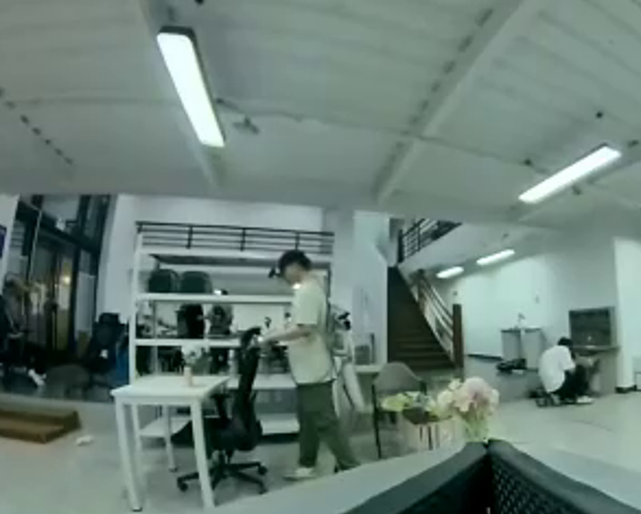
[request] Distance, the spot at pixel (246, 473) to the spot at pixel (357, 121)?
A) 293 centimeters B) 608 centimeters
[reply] A
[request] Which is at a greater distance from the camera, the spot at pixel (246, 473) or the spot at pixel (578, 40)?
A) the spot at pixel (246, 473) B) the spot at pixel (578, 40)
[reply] A
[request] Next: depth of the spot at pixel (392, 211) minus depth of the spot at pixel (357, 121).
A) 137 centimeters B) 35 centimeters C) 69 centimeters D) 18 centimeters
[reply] A
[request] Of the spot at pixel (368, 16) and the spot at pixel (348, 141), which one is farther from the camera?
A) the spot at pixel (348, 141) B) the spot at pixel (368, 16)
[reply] A
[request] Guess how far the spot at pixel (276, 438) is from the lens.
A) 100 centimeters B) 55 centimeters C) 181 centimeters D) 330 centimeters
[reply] D
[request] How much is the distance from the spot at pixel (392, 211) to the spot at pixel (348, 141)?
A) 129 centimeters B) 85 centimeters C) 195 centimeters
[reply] A
